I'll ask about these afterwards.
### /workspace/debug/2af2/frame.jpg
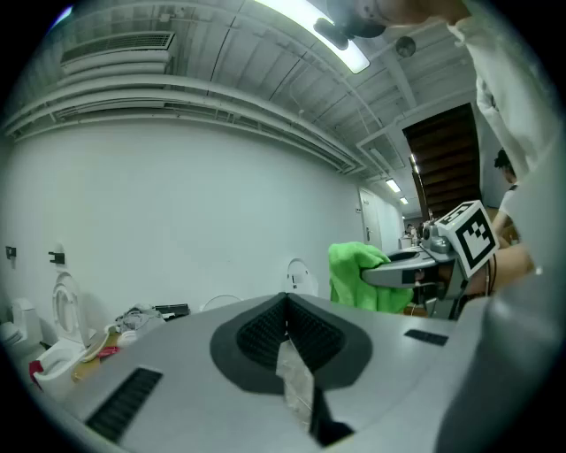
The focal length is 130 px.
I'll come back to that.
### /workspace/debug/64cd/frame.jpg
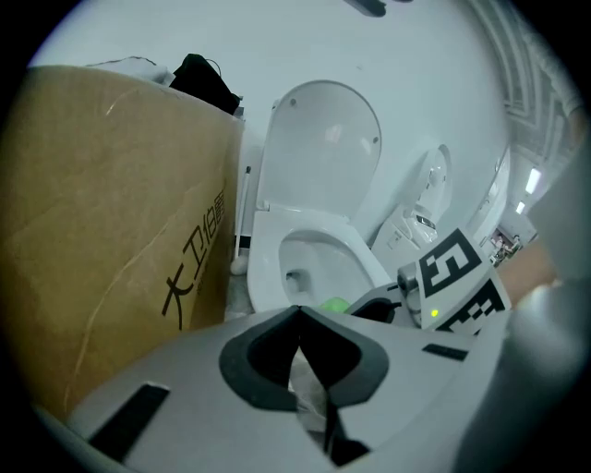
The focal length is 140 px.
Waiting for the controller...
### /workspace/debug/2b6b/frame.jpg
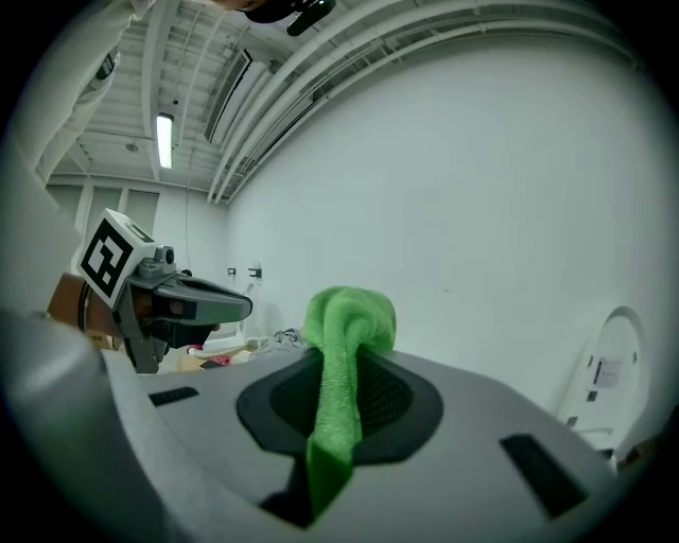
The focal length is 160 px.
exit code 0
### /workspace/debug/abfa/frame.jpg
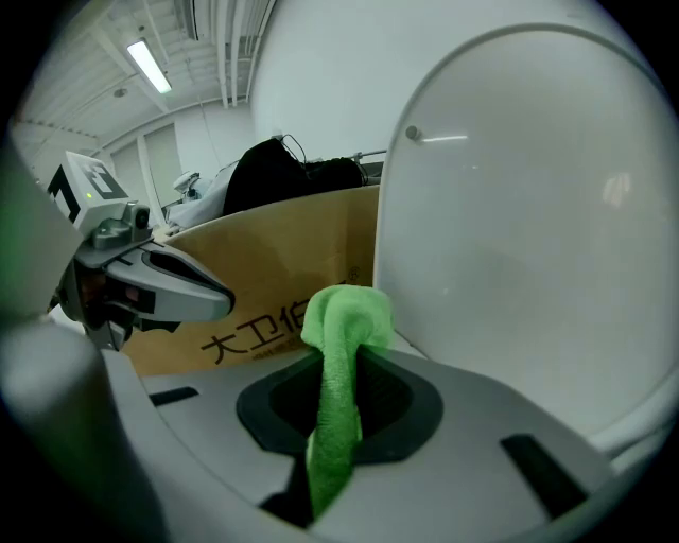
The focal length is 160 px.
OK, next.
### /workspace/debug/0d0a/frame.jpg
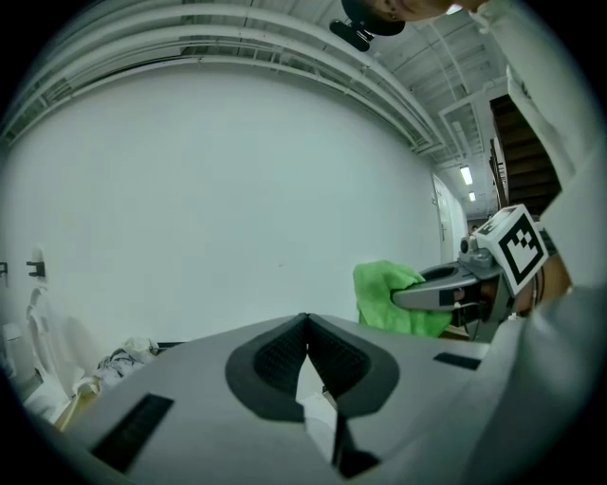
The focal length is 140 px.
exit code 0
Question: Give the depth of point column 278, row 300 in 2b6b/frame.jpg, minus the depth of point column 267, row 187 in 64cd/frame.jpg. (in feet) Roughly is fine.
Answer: 3 feet

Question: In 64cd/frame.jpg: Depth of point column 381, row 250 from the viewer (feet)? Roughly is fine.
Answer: 3 feet

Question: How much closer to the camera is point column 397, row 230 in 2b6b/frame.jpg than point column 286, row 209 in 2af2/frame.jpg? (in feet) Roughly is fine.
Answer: 3 feet

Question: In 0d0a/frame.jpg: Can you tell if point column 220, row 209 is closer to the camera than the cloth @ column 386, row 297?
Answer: no

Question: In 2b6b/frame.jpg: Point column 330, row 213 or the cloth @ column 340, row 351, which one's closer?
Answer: the cloth @ column 340, row 351

